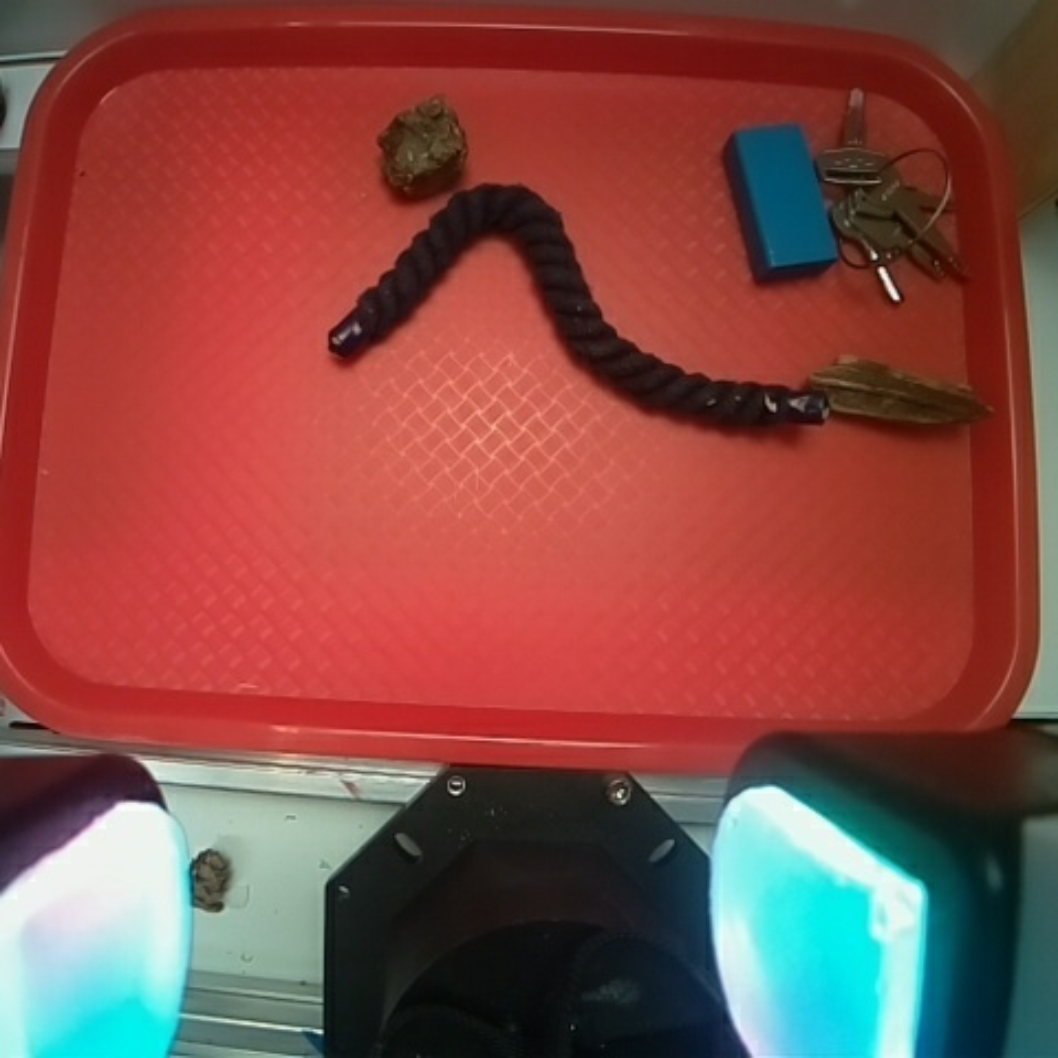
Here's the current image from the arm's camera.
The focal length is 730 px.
How wide does the blue block measure?
Edge to edge, the blue block spans 3.3 cm.
Give me the depth of the blue block.
The estimated depth of the blue block from the camera is 27.9 cm.
How far back from the lens is the keys?
The range from the camera to the keys is 28.5 cm.
